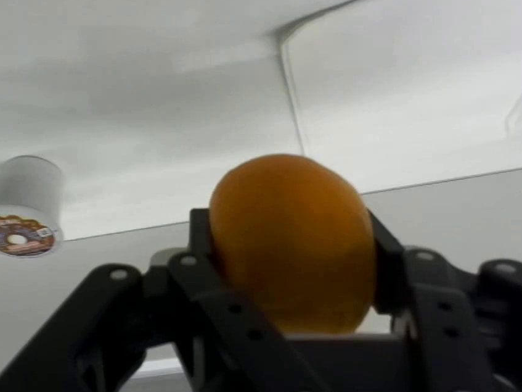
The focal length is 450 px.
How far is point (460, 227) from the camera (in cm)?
29.1
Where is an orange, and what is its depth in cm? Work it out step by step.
Location: (288, 236)
Opposite edges: (213, 244), (374, 244)
Span in pixels = 374 - 213 = 161 px
Physical span: about 4.9 cm
Depth = focal length * physical span / span in pixels = 450 * 4.9 / 161 = 13.7 cm
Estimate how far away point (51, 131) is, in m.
0.262
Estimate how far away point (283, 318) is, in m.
0.128
